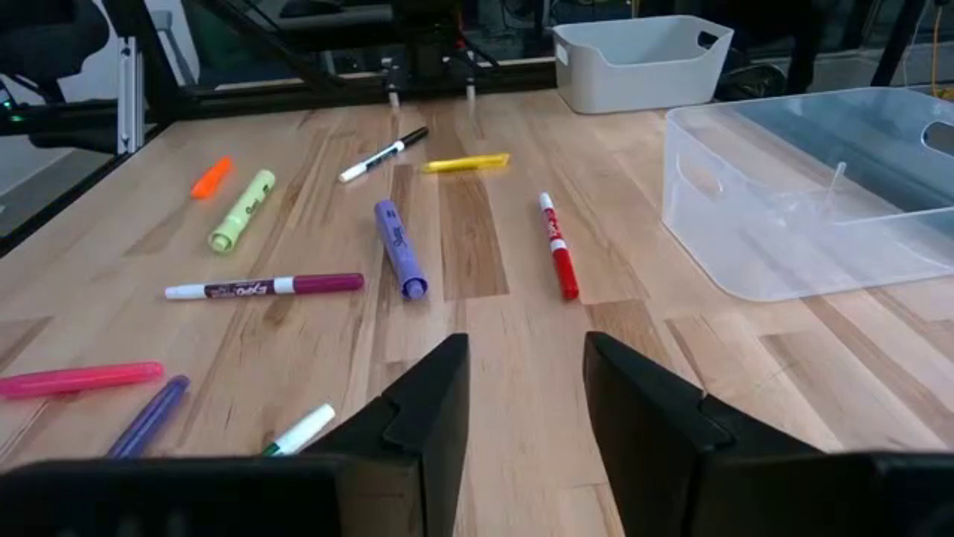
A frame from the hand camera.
Prompt: What is the remaining forward travel for the fingers to reach the purple marker at (392, 231)?
Response: Roughly 25.1 cm.

Prompt: Looking down the gripper's axis, how far ahead of the tips is the green highlighter at (224, 237)?
Response: Roughly 26.4 cm.

Prompt: With a tolerance of 5.1 cm, is the gripper pointed at the purple marker at (392, 231)?
Response: No.

Prompt: Tell me which way, left or right, the TCP should go for the green highlighter at (224, 237).
Response: Left.

